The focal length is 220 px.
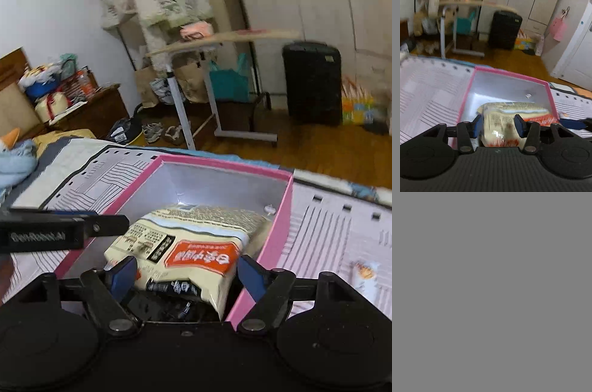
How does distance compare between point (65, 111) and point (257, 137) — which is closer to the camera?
point (65, 111)

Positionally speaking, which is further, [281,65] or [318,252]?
[281,65]

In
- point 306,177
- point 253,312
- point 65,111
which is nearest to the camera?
point 253,312

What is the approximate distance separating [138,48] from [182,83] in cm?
58.8

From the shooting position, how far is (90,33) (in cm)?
120.7

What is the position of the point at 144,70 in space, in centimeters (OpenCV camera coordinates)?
(-38.4, -96.3, 150.0)

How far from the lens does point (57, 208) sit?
52.0 centimetres

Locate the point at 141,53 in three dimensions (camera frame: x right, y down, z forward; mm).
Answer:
(-420, -1151, 1514)

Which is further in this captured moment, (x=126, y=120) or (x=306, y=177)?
(x=126, y=120)

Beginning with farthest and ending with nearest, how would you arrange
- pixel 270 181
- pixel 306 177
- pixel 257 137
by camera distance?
pixel 257 137, pixel 306 177, pixel 270 181

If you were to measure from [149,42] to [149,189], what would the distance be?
1.180m

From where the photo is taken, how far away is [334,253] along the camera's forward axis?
0.865ft

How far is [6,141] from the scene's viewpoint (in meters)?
0.715

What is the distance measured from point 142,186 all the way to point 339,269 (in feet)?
0.999

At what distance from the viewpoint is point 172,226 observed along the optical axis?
0.227 meters

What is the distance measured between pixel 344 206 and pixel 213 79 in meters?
1.191

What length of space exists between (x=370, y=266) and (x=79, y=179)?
703 mm

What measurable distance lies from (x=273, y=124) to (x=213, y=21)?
0.873 meters

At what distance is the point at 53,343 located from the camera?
3.9 cm

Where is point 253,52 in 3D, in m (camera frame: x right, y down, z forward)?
(0.346, -0.854, 1.116)

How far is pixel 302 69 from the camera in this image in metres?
1.058

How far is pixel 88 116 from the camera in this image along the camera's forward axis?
3.476 ft

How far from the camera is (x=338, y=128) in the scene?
1214mm
